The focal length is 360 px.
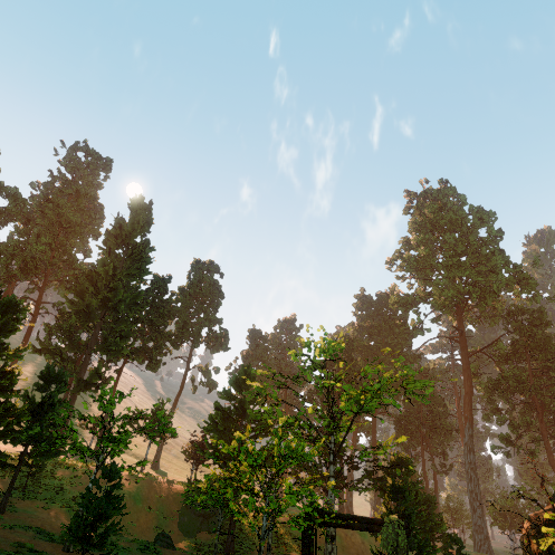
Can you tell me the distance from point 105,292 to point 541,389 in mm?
50323

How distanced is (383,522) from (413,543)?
10326mm

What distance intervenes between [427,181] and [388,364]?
31.1m

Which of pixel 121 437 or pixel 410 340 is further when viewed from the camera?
pixel 410 340

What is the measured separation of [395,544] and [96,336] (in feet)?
122

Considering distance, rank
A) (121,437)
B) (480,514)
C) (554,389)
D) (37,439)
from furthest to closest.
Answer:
1. (554,389)
2. (480,514)
3. (37,439)
4. (121,437)

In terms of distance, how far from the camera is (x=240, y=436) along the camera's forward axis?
10243 mm

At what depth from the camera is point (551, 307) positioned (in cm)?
8138

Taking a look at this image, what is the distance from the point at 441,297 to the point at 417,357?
1214 cm

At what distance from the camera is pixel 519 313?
4867 centimetres

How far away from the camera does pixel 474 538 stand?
37.8 m

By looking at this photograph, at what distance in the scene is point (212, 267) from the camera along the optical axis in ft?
180

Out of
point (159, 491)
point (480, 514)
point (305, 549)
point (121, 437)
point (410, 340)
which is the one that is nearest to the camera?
point (305, 549)

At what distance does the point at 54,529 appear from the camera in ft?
59.3

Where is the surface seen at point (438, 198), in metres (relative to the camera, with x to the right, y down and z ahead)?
(26.24, -12.64, 62.19)

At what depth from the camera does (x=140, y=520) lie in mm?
25332

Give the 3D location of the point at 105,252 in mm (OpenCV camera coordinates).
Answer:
(-20482, -2742, 41562)

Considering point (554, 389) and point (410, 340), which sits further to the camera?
point (410, 340)

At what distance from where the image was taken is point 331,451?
1961 centimetres

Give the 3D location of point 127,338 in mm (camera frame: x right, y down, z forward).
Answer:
(-16470, 6852, 37707)

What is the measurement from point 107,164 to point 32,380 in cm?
4075

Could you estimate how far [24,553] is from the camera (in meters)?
11.5
